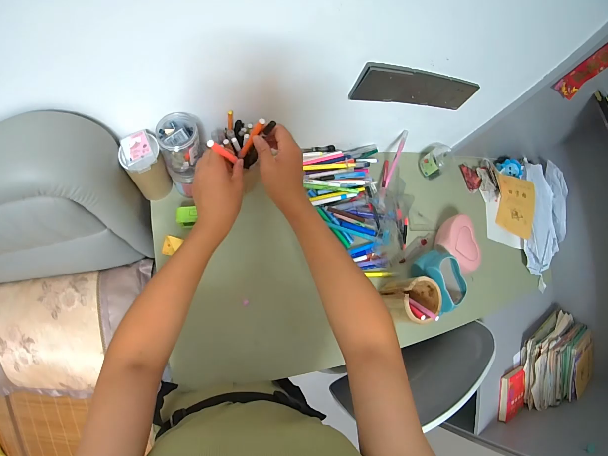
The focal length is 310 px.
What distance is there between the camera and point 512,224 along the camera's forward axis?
0.78 meters

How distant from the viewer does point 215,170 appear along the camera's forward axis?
0.40 metres

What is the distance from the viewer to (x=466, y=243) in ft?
2.10

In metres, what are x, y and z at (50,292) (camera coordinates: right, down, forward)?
(-0.682, 0.171, 0.605)

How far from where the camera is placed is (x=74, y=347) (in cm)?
59.1

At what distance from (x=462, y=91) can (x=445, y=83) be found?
57 mm

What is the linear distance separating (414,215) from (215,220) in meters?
0.49

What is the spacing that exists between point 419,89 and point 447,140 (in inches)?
10.86

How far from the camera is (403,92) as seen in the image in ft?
1.54

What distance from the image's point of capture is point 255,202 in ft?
1.97

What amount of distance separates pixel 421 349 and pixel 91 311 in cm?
88.6

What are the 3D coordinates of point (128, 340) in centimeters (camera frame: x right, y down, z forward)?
(-18.6, 12.2, 27.4)

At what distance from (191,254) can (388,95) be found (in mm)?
398

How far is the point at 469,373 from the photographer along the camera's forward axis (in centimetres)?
60.0

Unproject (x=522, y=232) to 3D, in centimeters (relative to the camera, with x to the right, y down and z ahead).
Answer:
(67.8, 0.1, 75.9)

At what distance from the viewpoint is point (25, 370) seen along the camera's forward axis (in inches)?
20.86

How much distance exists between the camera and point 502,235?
2.572ft

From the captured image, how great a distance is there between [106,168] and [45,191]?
0.10m
